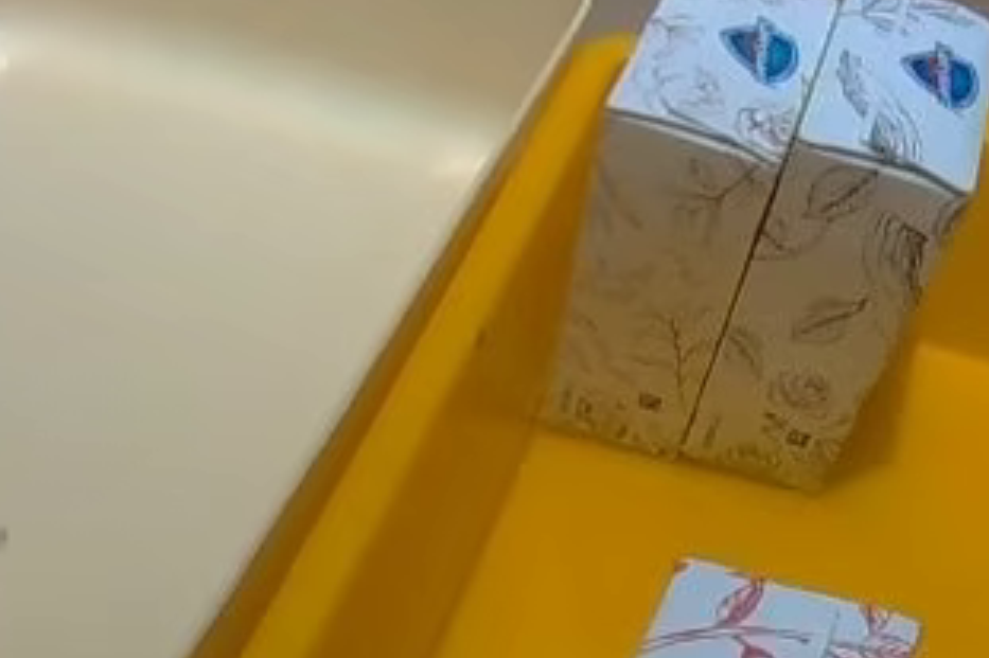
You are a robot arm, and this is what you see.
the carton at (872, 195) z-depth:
9.2 inches.
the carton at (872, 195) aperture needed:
1.3 inches.
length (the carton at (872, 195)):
4.4 inches.
